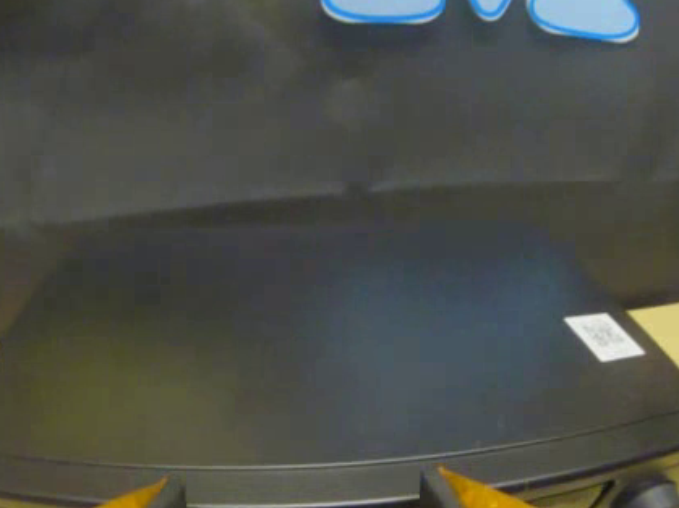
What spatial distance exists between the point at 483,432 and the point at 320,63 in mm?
368

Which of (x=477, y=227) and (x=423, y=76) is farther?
(x=423, y=76)

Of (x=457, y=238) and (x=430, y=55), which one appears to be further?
(x=430, y=55)

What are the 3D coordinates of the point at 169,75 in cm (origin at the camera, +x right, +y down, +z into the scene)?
(-14.7, -18.0, 41.4)

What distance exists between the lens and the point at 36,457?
0.164 meters

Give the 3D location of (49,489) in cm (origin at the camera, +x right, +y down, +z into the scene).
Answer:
(-10.5, 10.0, 15.1)

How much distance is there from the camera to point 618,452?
174 mm

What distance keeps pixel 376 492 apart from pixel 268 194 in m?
0.365

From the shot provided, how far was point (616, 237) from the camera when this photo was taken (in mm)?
563

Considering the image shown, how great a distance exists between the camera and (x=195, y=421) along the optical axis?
0.631 feet

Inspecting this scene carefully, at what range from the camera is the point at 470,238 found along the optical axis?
0.351m

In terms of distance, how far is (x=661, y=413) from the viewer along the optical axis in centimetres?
19.0

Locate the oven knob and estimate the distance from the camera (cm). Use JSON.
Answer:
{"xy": [644, 505], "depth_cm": 18.2}

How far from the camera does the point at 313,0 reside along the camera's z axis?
1.309ft

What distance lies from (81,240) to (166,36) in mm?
242

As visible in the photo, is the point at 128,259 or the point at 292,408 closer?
the point at 292,408

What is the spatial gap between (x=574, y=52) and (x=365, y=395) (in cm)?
44.6

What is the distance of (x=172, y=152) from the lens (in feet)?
1.473
